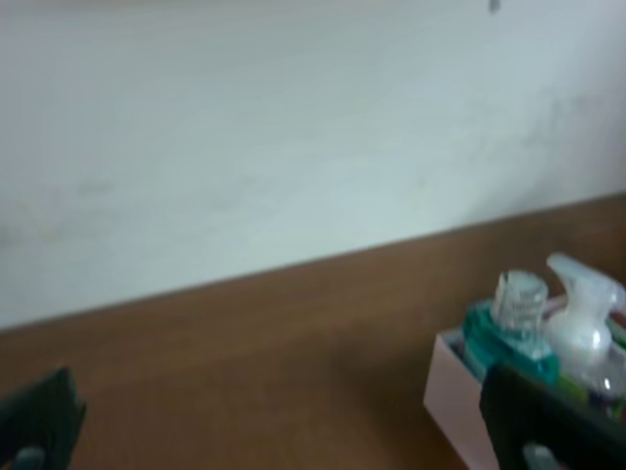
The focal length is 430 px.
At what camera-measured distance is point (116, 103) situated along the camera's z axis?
459mm

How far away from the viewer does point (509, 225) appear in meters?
0.73

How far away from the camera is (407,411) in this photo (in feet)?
1.39

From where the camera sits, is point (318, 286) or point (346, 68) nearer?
point (346, 68)

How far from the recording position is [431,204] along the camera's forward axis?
683 millimetres

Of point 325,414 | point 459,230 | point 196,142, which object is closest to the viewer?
point 325,414

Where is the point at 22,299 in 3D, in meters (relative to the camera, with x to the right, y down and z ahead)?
(-0.378, 0.084, 0.524)

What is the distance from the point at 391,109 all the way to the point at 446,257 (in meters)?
0.24

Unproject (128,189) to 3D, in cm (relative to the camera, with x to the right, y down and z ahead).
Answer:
(-22.8, -5.5, 50.8)

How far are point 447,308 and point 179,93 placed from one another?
421 mm

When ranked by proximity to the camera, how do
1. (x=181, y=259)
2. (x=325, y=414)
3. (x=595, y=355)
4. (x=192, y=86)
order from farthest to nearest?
(x=181, y=259), (x=192, y=86), (x=325, y=414), (x=595, y=355)

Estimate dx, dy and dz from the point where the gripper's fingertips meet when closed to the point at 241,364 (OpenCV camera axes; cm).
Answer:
(-7.4, 11.3, 38.1)

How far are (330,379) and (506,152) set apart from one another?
0.46 m

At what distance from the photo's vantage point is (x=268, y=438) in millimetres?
397

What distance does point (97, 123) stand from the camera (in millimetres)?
461

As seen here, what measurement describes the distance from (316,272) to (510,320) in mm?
345

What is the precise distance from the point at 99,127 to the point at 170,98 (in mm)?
86

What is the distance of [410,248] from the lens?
26.68 inches

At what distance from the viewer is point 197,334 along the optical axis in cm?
51.9

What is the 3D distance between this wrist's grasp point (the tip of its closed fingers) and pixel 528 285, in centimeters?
26.8

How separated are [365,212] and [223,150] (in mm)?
237

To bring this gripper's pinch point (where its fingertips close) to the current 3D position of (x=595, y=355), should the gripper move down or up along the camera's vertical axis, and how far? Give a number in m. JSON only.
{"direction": "down", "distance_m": 0.057}

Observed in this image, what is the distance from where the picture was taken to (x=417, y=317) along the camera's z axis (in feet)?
1.77

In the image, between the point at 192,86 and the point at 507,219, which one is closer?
the point at 192,86

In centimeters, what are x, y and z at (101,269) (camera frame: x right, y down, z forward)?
(-28.1, 4.6, 54.3)

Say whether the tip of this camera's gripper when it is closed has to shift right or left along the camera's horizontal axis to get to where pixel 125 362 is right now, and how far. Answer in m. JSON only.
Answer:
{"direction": "left", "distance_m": 0.213}

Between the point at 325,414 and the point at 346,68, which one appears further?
the point at 346,68
